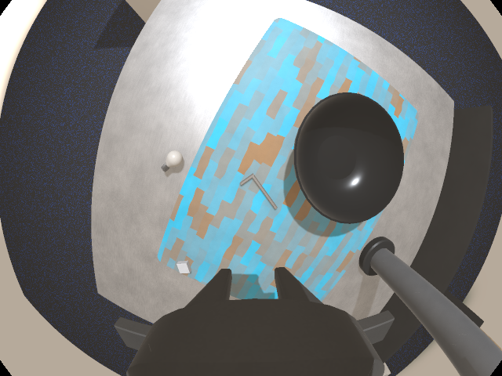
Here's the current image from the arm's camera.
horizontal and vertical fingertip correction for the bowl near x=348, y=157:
right by 17.1 centimetres, up by 7.1 centimetres
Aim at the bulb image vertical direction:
up
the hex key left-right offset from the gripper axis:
right by 1.6 centimetres
